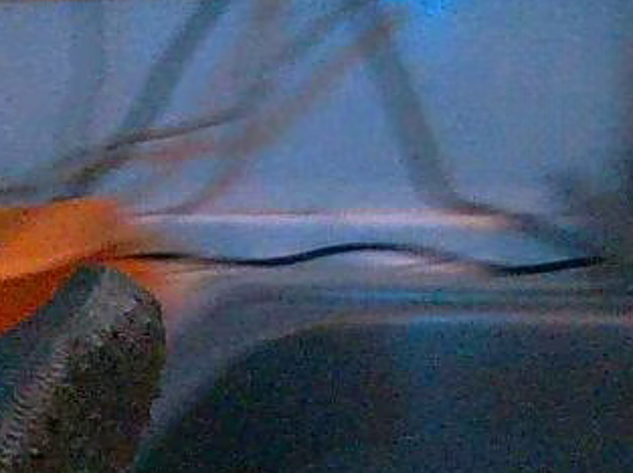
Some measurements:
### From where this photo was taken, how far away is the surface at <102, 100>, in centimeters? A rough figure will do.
~61 centimeters

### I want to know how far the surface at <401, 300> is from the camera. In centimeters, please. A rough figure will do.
~53 centimeters

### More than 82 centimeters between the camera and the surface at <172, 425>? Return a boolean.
False

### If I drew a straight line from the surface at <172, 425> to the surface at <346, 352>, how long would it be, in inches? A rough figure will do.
~6 inches

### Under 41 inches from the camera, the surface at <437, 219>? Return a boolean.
True

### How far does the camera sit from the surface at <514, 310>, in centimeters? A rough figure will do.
~51 centimeters

